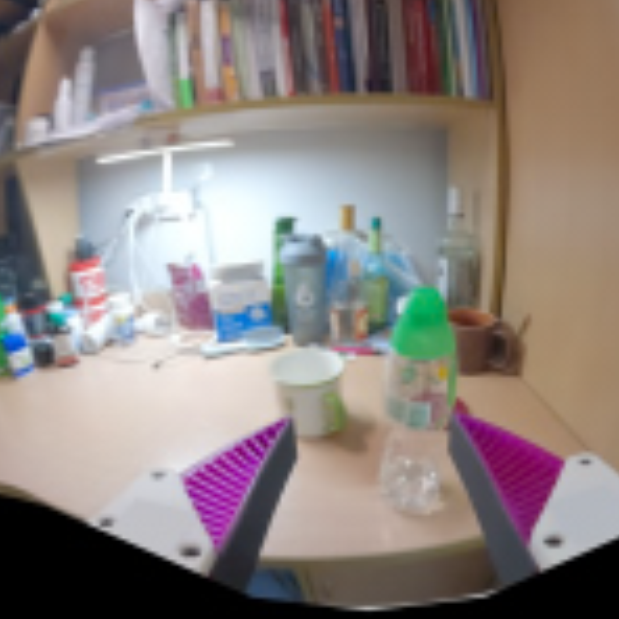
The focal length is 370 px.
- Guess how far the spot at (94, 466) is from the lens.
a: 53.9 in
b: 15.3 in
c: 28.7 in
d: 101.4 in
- b: 15.3 in
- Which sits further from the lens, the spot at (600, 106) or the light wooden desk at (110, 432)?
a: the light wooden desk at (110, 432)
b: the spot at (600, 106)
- a: the light wooden desk at (110, 432)
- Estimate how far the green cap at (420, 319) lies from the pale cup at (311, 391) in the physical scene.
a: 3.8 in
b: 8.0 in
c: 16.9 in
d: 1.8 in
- b: 8.0 in
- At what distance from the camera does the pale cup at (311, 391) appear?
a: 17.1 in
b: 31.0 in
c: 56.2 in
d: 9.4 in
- a: 17.1 in
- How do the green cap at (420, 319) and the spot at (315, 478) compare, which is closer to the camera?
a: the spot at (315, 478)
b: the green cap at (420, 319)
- b: the green cap at (420, 319)
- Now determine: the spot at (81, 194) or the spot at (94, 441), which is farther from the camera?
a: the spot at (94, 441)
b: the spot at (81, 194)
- b: the spot at (81, 194)
